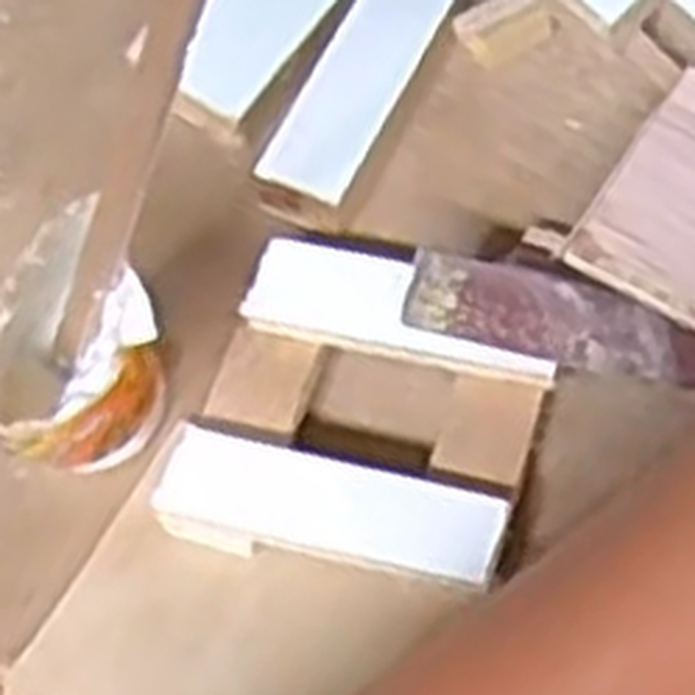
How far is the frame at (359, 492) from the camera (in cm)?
46.9
